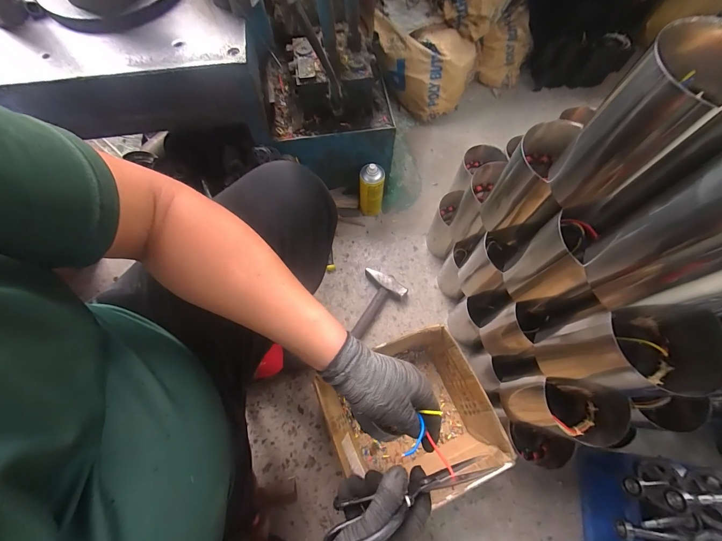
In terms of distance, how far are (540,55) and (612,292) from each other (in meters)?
1.095

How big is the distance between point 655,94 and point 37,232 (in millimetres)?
498

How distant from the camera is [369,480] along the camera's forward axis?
37.2cm

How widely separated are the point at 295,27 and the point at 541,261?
723 millimetres

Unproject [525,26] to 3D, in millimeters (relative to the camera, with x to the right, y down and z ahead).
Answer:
(536, -797, 1021)

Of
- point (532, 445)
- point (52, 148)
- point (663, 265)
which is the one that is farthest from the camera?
point (532, 445)

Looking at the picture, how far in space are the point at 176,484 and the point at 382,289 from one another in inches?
23.66

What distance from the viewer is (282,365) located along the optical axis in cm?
68.3

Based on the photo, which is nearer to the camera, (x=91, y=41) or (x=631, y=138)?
(x=631, y=138)

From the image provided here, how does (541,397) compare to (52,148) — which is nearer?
(52,148)

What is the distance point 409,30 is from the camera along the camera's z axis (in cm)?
95.2

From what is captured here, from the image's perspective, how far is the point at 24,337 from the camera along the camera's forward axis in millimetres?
182

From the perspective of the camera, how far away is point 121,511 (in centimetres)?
23.6

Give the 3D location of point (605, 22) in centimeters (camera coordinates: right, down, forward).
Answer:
(81.9, -83.0, 104.8)

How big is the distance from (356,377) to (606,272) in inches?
12.18

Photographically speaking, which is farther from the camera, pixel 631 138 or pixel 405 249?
pixel 405 249

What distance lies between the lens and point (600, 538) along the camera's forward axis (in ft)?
2.050

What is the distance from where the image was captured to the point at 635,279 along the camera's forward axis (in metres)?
0.326

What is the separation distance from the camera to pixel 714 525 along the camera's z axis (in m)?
0.457

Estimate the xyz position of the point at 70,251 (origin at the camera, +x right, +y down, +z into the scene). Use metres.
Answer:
(-0.209, -0.013, 0.225)

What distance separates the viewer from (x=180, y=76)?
54.9 cm

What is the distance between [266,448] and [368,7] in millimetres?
1046

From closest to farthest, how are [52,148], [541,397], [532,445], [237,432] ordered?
[52,148] < [237,432] < [541,397] < [532,445]
